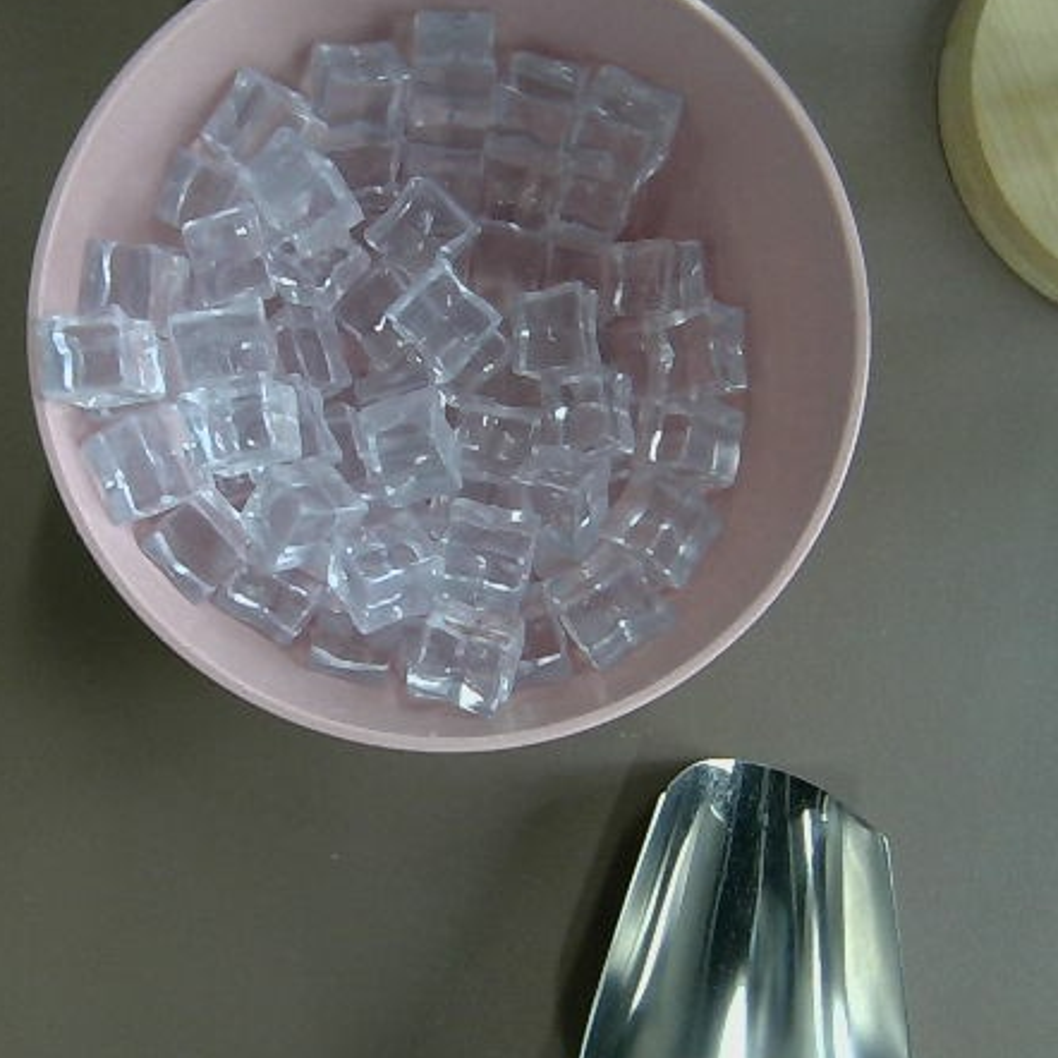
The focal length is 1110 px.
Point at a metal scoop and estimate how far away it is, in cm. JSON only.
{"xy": [748, 1008], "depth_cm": 32.9}
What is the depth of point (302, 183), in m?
0.291
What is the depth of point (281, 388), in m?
0.288
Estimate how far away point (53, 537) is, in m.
0.361
